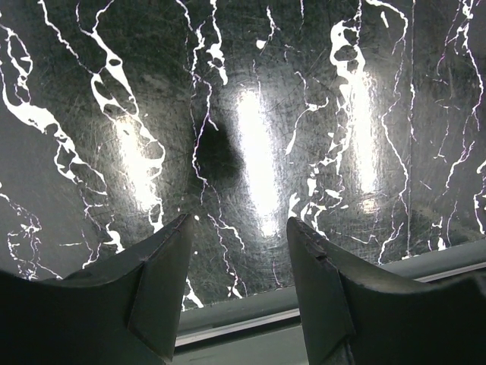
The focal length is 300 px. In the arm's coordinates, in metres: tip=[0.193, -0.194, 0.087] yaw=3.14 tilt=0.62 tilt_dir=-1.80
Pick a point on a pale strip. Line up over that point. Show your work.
Pale strip: pixel (250, 322)
Spot straight below the gripper: (224, 183)
Error right in the picture ≈ 0.024 m
Error up in the picture ≈ -0.136 m
Picture right, in the arm's axes = (cos(yaw), sin(yaw)) = (cos(3.14), sin(3.14)) = (-1.000, 0.002)
Picture up, in the arm's axes = (-sin(yaw), cos(yaw)) = (-0.002, -1.000)
Move = error right × picture right + error up × picture up = 0.024 × (-1.000, 0.002) + (-0.136) × (-0.002, -1.000) = (-0.024, 0.136) m
Goal = tip + move = (0.193, -0.194) + (-0.024, 0.136) = (0.169, -0.058) m
Distance to move = √((-0.024)² + 0.136²) = 0.138 m
Lined up before moving (within 0.02 m)? 0.138 ≥ 0.02, so no
